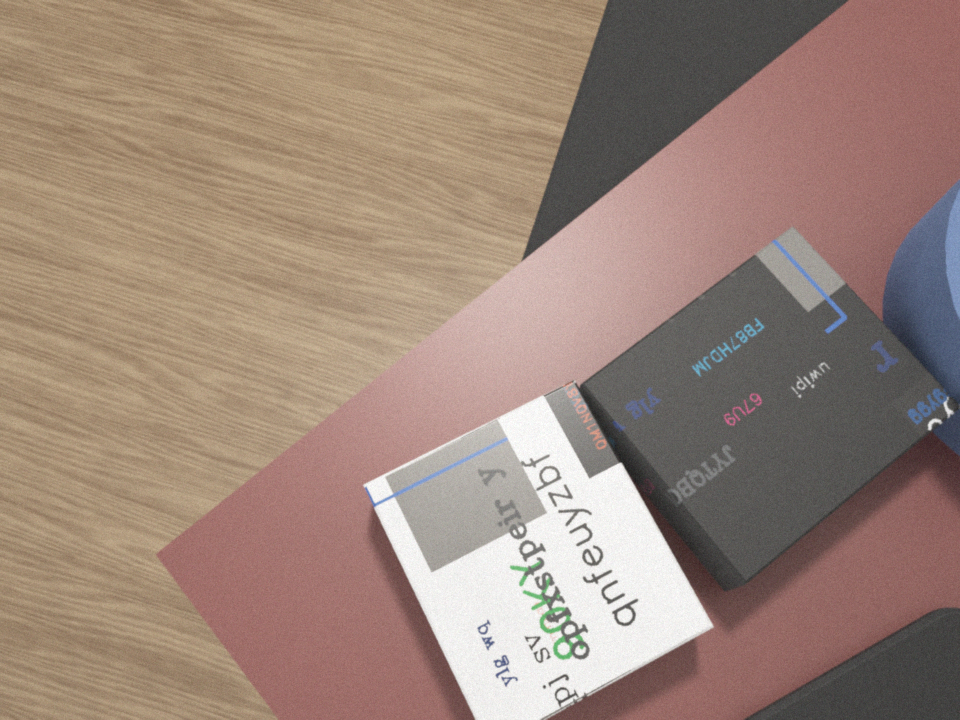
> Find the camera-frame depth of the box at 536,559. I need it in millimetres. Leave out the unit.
284
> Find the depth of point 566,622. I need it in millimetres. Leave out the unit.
279
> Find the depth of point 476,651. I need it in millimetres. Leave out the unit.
277
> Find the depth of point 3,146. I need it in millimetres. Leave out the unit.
1300
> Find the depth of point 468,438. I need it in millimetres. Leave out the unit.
295
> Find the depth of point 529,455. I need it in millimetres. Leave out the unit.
293
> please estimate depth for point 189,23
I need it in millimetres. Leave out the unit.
1356
